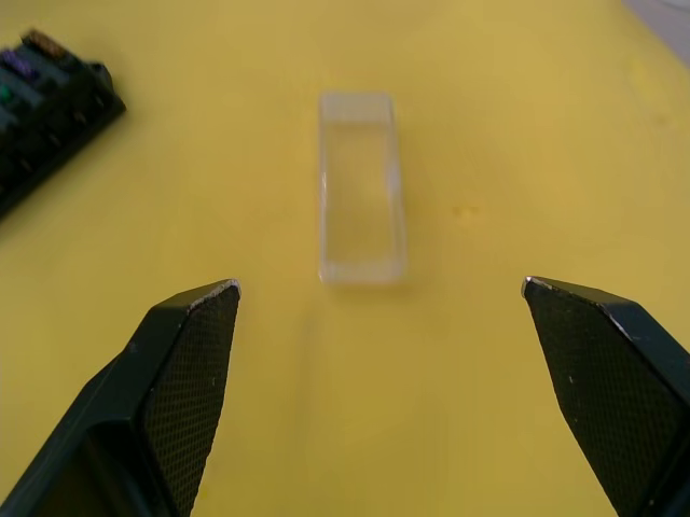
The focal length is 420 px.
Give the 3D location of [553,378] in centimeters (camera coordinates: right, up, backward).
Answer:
(4.5, -2.6, -9.1)

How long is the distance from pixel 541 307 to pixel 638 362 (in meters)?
0.03

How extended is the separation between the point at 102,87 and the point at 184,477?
20.0 centimetres

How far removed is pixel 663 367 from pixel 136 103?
238mm

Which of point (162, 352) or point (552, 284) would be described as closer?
point (162, 352)

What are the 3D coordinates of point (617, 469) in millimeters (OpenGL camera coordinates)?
(45, -35, -69)

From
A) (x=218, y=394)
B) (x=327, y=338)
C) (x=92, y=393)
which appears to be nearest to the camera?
(x=92, y=393)

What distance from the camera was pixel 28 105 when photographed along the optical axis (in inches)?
7.16

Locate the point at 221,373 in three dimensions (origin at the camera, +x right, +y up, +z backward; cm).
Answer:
(-2.6, -2.4, -8.7)

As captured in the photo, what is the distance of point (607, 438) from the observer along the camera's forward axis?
2.81 inches

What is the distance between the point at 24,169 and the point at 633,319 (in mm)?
233

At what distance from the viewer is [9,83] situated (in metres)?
0.18

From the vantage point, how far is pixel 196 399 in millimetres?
73

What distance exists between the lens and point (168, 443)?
62mm

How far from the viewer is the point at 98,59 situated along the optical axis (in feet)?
0.73

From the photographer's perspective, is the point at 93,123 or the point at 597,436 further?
the point at 93,123

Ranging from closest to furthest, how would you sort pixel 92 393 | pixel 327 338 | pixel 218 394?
pixel 92 393
pixel 218 394
pixel 327 338

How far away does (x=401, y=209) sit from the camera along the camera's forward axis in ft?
0.65

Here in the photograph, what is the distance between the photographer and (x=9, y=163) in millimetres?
182

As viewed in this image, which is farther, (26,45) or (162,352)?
(26,45)

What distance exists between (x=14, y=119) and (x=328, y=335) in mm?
165

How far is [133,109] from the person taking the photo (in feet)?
0.70

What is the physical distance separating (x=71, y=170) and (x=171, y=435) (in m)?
0.19
